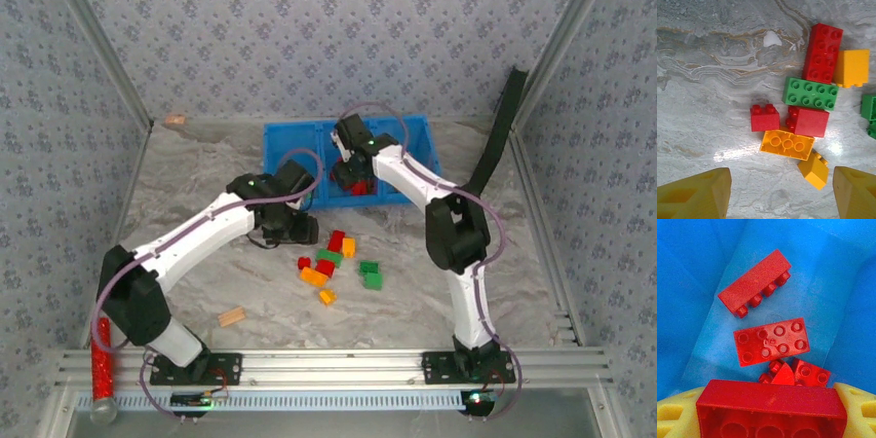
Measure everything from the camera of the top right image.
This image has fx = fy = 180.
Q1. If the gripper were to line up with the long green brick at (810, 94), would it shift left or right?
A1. Right

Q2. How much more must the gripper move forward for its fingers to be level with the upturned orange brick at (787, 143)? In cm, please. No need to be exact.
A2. About 12 centimeters

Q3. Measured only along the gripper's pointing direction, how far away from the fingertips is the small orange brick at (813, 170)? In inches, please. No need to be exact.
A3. About 4 inches

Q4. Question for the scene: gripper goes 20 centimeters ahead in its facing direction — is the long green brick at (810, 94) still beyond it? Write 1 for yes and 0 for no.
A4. 0

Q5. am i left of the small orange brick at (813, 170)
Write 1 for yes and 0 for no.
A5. 1

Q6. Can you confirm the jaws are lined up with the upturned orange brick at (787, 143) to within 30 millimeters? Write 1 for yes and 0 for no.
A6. 0

